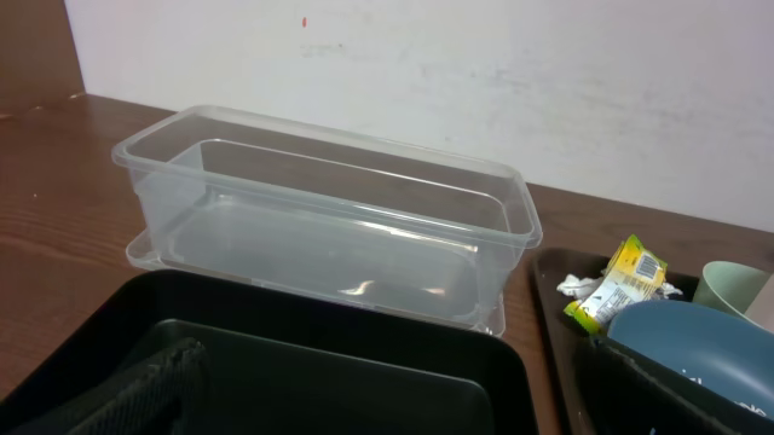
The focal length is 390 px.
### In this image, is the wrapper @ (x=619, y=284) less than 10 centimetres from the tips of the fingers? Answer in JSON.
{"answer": false}

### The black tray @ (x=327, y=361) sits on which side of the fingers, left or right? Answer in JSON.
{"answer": "left"}

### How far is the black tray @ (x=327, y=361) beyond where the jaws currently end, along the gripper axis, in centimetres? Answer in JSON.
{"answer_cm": 13.6}

